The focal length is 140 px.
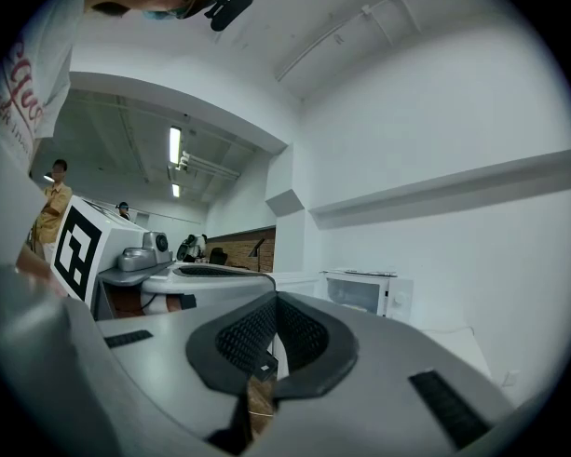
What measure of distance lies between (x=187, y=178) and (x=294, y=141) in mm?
3307

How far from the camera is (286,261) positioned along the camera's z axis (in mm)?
1200

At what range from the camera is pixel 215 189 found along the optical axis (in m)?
4.213

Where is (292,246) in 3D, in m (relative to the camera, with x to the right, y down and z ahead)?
(0.055, 0.150, 1.180)

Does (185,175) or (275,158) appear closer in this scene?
(275,158)

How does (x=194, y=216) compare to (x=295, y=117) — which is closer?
(x=295, y=117)

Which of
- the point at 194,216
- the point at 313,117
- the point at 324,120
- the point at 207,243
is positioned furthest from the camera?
the point at 194,216

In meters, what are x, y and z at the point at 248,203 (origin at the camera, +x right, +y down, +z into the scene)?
(-0.611, -0.413, 2.238)

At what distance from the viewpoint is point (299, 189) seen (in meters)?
1.121

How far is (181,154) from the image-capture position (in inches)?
86.28

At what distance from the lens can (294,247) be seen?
1151mm

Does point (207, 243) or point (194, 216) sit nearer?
point (207, 243)

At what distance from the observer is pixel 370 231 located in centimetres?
87.2

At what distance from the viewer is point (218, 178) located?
11.752 feet

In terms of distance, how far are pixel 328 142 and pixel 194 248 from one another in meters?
4.561

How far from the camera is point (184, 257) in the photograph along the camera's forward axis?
11.933 feet

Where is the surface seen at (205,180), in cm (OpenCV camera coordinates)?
(-243.1, -146.9, 379.1)

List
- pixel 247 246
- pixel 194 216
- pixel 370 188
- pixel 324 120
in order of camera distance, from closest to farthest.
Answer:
pixel 370 188, pixel 324 120, pixel 247 246, pixel 194 216

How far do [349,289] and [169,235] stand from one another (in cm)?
611.4

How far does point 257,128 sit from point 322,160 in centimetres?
63.8

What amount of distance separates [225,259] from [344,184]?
2.499 metres

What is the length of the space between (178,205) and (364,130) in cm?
626.0

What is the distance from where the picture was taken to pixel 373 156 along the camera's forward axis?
76.8cm
